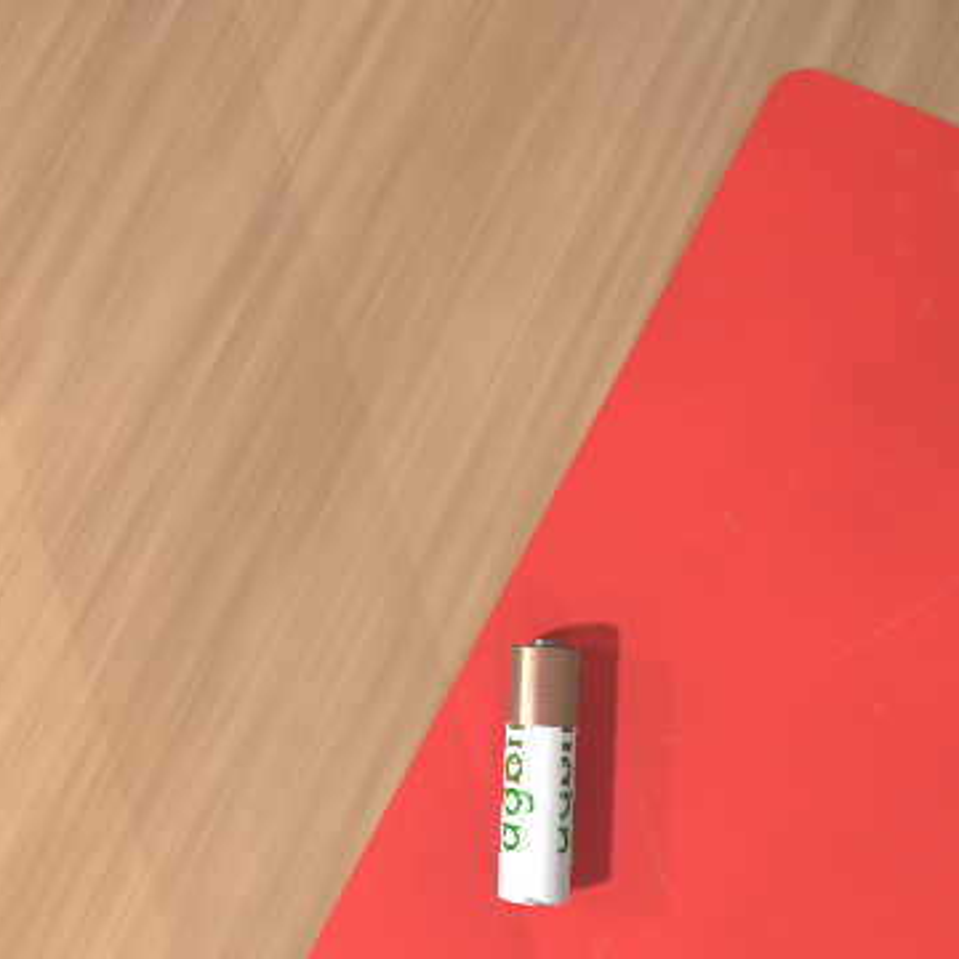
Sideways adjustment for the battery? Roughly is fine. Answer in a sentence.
The lateral move that lines the hand up with the battery is 12 mm right.
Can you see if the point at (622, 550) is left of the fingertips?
No.
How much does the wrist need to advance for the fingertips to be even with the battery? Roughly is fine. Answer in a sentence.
In the pointing direction, the distance still to close between the jaws and the battery is 134 mm.
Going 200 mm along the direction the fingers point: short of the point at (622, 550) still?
No.
